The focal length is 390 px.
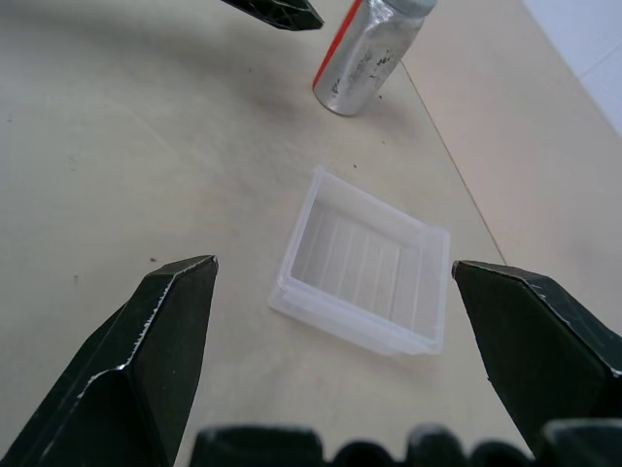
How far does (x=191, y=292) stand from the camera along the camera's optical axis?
0.277 feet

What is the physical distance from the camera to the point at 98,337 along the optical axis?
0.206ft

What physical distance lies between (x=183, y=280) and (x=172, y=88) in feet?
0.831

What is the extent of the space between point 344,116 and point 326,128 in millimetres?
32

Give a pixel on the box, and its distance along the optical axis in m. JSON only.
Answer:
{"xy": [364, 268], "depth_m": 0.278}

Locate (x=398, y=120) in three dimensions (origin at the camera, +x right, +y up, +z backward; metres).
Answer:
(0.098, 0.115, -0.392)

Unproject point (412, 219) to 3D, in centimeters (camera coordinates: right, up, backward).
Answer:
(8.7, 1.1, -30.5)

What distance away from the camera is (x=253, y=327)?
22.4cm

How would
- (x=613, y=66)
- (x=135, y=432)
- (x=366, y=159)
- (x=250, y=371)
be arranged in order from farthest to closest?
(x=613, y=66) → (x=366, y=159) → (x=250, y=371) → (x=135, y=432)

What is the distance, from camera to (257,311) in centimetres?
23.0

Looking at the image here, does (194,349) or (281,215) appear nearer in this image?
(194,349)

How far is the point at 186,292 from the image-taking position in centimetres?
8.0

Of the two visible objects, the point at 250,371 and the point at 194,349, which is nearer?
the point at 194,349

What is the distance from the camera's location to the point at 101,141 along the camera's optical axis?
0.244 m

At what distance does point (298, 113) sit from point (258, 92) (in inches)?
1.51

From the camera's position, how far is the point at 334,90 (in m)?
0.331

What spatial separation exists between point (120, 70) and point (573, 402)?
314 mm

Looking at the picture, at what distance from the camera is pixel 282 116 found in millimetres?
322
